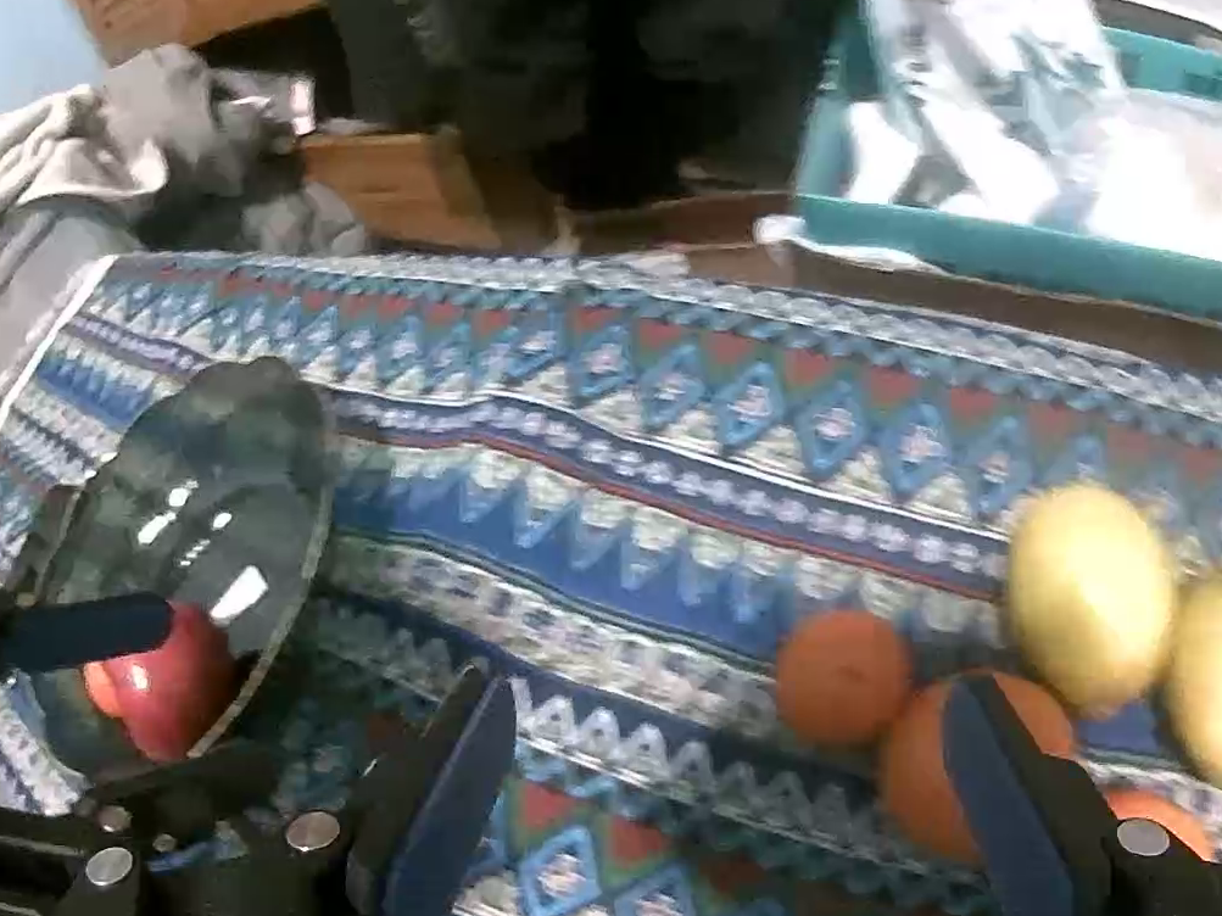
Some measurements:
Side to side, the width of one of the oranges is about 2 inches.
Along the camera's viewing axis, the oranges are 9 inches out.
